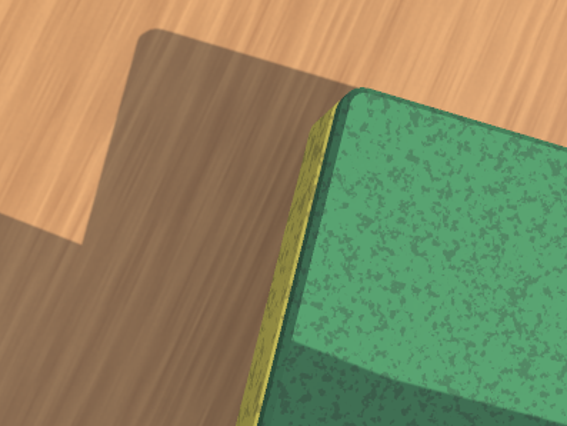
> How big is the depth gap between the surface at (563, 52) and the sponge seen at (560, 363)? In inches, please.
1.3 inches
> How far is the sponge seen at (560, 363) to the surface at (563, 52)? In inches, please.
2.4 inches
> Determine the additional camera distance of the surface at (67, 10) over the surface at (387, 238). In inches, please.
0.9 inches
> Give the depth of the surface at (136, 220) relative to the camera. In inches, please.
5.9 inches
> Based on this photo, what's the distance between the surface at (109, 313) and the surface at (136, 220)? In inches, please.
0.6 inches
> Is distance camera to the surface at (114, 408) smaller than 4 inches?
No
